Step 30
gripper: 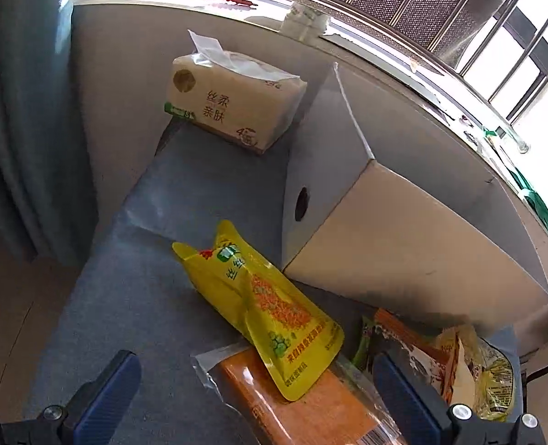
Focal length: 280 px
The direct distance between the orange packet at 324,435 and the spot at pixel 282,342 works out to 54 mm.
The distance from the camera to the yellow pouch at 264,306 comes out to 148 mm.
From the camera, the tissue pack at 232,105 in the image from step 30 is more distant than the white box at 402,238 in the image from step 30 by 101 mm.
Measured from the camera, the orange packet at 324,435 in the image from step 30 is 106 mm away.
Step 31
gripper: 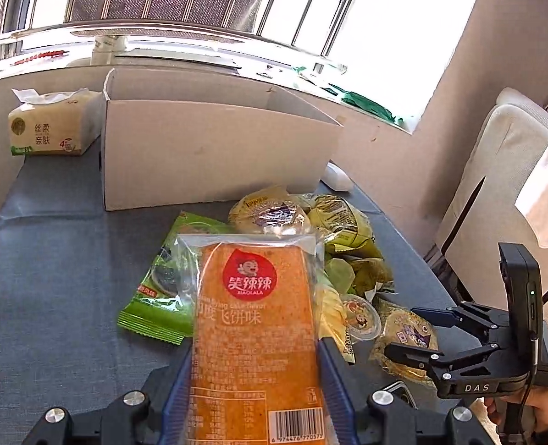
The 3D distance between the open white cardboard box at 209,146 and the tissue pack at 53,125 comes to 240 mm.
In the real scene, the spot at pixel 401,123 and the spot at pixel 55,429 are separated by 935 mm, point to point.
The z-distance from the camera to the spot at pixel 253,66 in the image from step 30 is 270 mm.
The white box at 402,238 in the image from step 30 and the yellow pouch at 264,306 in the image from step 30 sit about 98 mm from each other.
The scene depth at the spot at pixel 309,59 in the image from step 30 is 331 mm.
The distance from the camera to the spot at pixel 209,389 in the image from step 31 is 95 mm.
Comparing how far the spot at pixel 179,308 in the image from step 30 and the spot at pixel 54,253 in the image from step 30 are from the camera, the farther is the spot at pixel 54,253 in the image from step 30.
